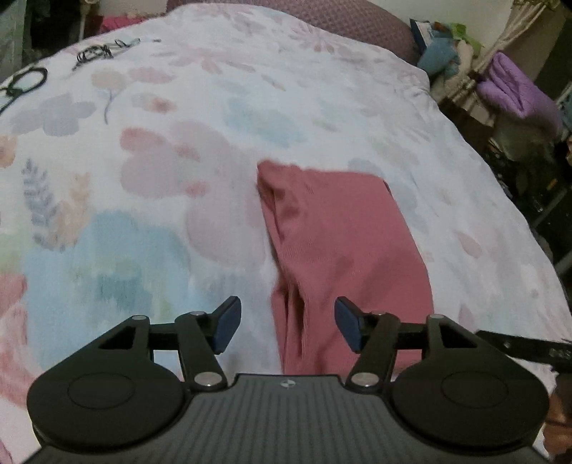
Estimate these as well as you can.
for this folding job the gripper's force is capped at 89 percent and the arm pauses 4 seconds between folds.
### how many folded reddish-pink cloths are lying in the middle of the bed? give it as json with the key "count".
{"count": 1}

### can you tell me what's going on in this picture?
a folded reddish-pink cloth is lying on a bed with a pale floral cover, with black gripper fingers in the foreground.

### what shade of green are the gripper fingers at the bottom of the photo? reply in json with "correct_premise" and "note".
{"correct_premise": false, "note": "the gripper fingers aren't green, they're black"}

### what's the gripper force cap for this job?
the gripper force is capped at 89 percent.

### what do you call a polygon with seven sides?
a heptagon

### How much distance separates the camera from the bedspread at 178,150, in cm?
I'd say 28.4 centimeters.

